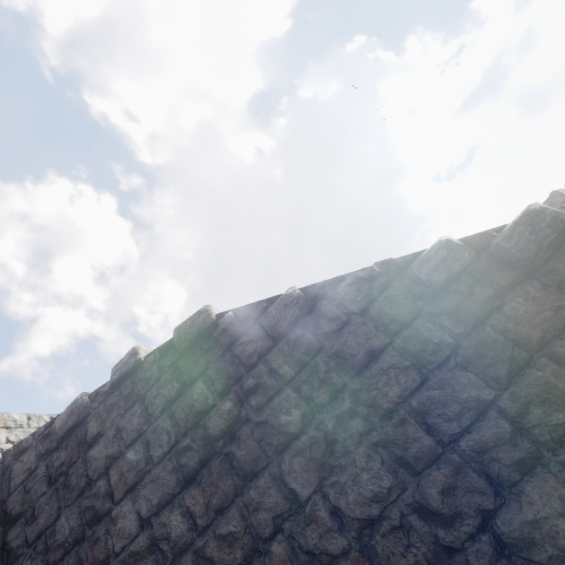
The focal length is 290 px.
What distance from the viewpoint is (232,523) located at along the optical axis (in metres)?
2.89

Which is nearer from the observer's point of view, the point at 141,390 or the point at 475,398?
the point at 475,398

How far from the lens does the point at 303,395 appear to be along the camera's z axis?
317cm

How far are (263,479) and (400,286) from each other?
8.34 ft

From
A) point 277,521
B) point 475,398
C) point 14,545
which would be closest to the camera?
point 475,398

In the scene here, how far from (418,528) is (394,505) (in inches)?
8.4

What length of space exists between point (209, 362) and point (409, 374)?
2482 millimetres

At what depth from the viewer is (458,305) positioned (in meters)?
2.96

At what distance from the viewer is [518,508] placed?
2143 mm

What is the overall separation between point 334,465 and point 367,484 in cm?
33

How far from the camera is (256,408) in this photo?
332 cm

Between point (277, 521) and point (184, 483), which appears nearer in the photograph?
point (277, 521)

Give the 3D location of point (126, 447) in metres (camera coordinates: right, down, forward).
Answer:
(-2.10, 2.22, 3.84)

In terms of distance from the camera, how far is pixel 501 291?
9.39ft

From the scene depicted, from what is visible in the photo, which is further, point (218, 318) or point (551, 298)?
point (218, 318)

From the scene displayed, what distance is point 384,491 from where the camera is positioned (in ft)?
8.23

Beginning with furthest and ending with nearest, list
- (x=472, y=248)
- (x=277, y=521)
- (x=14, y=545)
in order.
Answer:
(x=14, y=545) > (x=472, y=248) > (x=277, y=521)

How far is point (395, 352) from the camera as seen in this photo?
3.00 m

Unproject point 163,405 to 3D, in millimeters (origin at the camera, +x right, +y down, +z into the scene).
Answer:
(-1610, 1678, 3883)

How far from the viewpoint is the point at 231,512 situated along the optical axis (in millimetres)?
2933

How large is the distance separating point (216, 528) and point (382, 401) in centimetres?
214

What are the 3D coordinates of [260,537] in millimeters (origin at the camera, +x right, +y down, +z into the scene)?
(-211, 2438, 2729)

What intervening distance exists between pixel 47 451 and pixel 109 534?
6.33 ft
